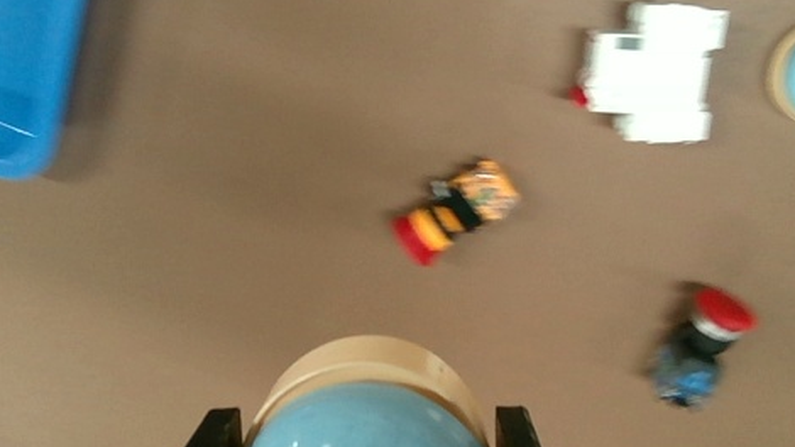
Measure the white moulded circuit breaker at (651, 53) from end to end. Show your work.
Actual size ≈ 7.6 cm
Edge pixels: (637, 141), (660, 4)
Size in pixels = sqrt((660 - 637)^2 + (141 - 4)^2) = 139 px
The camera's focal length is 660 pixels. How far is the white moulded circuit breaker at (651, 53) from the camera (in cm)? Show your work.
Depth = focal length * actual size / size in pixels = 660 * 7.6 / 139 = 36.1 cm
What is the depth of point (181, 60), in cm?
42.5
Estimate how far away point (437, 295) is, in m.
0.463
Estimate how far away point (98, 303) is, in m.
0.496
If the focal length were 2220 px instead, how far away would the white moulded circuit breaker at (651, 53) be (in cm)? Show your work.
Depth = focal length * actual size / size in pixels = 2220 * 7.6 / 139 = 121.4 cm
